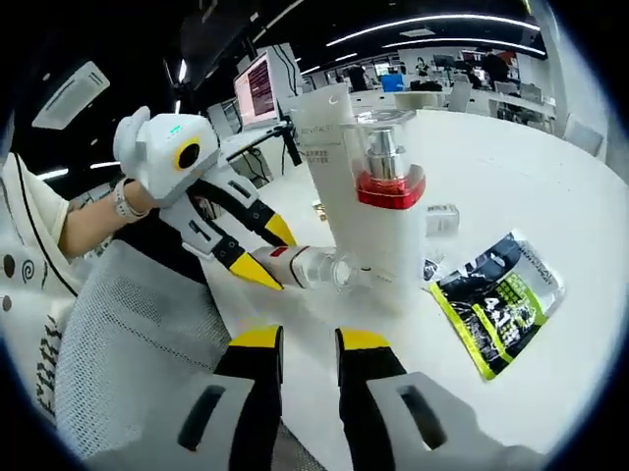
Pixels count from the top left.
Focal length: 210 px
> I want to know how far point x=176, y=356 is from the camera. No need to be exact.
About 19 cm
> What's the distance to point x=280, y=210 from the camera position? No need to be exact.
About 41 cm
> I need to know which is nearer the camera, point x=462, y=344 or point x=151, y=337.
Point x=462, y=344
> Which is farther away in this picture, point x=304, y=187 or point x=392, y=167?
Point x=304, y=187
> Estimate the distance from the camera to point x=480, y=206. No need to be exact.
About 23 cm
> If you measured straight from point x=462, y=344 to point x=280, y=210 with a ruler, what would you get? No need to be exact.
About 37 cm
> Could you work out the distance between point x=151, y=337 and point x=176, y=356? No need to be exact.
About 4 cm
